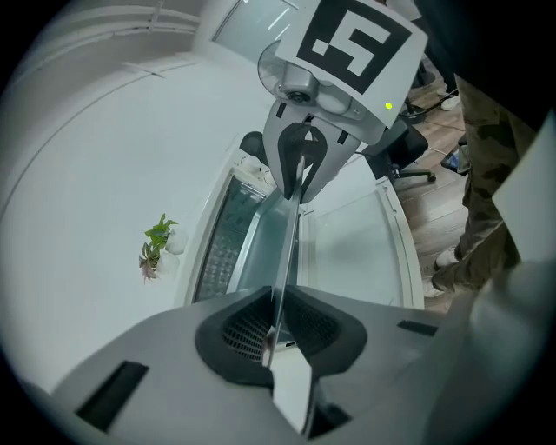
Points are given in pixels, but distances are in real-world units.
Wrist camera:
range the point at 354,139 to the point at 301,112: 55 millimetres
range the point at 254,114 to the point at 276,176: 1504 millimetres
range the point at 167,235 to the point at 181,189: 429 millimetres
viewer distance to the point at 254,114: 1155 millimetres
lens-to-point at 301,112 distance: 100 millimetres
